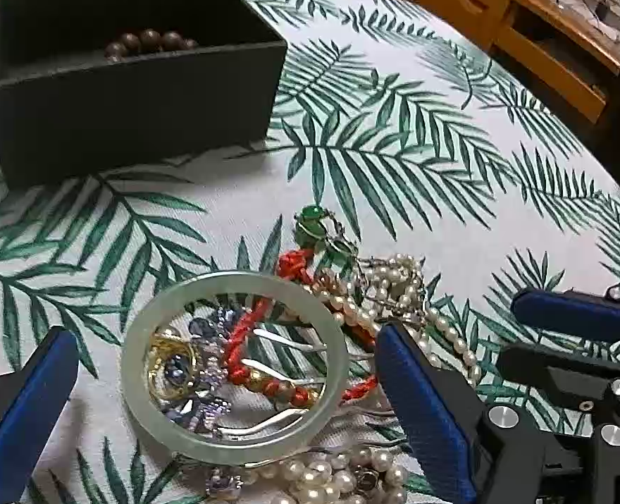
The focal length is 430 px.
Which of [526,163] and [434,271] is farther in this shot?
[526,163]

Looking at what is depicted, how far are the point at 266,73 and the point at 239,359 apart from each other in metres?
0.120

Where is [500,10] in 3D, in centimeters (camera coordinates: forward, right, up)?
(102.2, 58.3, 66.2)

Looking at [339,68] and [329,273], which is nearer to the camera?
[329,273]

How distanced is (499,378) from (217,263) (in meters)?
0.129

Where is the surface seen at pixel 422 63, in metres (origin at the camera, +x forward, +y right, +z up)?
(0.323, 0.097, 0.150)

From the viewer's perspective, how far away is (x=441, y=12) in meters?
1.178

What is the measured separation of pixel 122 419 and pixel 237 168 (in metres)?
0.123

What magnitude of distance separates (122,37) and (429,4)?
1.283 metres

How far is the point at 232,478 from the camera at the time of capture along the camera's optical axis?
117 millimetres

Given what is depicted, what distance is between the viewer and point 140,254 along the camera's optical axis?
0.158 meters

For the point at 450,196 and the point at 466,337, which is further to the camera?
the point at 450,196

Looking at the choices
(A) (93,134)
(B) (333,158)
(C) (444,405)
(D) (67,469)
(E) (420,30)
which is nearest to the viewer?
(C) (444,405)

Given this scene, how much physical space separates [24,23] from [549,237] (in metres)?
0.338

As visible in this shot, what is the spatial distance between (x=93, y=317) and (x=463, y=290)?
156 millimetres

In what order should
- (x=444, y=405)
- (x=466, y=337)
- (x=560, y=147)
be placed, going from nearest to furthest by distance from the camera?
(x=444, y=405) < (x=466, y=337) < (x=560, y=147)

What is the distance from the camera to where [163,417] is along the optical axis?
109 millimetres

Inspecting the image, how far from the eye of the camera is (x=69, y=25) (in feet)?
0.669

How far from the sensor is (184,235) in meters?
0.168

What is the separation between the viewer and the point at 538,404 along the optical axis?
0.547ft

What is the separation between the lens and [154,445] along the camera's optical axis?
120mm

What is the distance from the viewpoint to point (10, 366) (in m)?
0.117

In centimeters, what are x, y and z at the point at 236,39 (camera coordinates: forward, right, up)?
(20.3, -3.5, 11.0)
